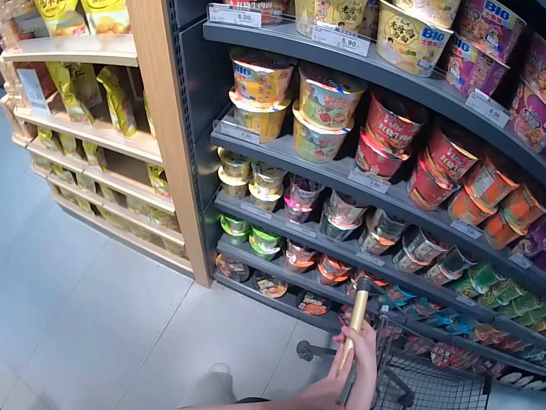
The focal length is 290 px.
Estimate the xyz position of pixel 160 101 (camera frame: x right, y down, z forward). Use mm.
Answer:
(-229, -223, 547)

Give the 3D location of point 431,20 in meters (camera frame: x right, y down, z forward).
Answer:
(0.281, -0.293, 0.346)

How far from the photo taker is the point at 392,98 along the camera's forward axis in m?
0.540

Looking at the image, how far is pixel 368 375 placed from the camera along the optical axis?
440 millimetres

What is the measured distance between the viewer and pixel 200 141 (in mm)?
711

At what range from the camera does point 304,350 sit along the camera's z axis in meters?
1.189

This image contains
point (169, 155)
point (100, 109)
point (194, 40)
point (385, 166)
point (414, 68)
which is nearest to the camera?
point (414, 68)

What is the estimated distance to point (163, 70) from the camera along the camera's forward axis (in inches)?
18.95

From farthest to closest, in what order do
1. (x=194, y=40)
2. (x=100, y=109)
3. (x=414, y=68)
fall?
(x=100, y=109) → (x=194, y=40) → (x=414, y=68)

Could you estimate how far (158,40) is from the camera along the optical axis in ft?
1.401

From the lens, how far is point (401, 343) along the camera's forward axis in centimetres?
122.4

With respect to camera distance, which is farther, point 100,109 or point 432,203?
point 100,109

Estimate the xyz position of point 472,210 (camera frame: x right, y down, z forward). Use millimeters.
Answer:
(483, 8, 562)

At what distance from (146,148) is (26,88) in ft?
2.096

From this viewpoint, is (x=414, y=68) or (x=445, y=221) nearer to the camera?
(x=414, y=68)

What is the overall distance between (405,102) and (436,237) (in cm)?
38.1

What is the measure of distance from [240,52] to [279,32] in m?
0.129

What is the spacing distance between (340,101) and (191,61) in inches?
12.09

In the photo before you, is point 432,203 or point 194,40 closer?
point 194,40

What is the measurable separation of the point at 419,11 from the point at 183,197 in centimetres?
76.1

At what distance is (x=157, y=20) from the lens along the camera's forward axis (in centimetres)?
39.4

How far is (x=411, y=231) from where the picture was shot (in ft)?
2.685

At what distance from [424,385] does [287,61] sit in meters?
1.210
